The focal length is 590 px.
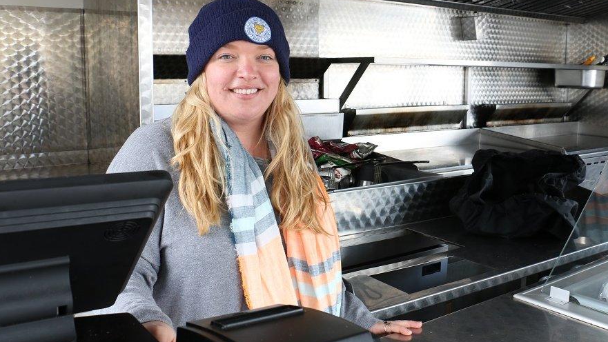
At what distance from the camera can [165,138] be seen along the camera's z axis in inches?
58.5

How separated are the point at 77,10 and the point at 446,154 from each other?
103 inches

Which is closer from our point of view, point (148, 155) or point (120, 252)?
point (120, 252)

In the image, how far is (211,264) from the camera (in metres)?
1.44

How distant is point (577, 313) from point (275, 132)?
2.95 feet

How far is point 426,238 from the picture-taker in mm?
2656

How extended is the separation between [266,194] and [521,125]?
4336 millimetres

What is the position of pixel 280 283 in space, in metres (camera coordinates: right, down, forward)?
(-0.06, 0.29, 1.50)

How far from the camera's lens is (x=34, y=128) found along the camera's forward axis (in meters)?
3.19

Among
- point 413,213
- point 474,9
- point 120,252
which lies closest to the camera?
point 120,252

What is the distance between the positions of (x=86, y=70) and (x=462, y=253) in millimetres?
2223

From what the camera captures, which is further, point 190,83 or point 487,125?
point 487,125

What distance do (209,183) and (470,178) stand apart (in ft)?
5.30

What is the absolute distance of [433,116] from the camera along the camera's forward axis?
4.70 m

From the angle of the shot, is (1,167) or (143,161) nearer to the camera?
(143,161)

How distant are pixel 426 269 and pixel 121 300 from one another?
1.39 m

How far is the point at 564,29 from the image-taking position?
5.70 m

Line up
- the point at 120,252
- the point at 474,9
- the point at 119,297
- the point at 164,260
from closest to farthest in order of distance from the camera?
the point at 120,252 < the point at 119,297 < the point at 164,260 < the point at 474,9

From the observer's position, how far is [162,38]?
10.7 feet

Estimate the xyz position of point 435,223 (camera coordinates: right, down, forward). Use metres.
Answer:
(0.63, 0.26, 2.84)

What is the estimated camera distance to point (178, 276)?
141 cm

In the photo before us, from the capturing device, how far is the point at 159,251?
141 cm

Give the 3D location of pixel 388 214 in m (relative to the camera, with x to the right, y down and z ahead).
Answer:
(0.39, 0.20, 2.72)
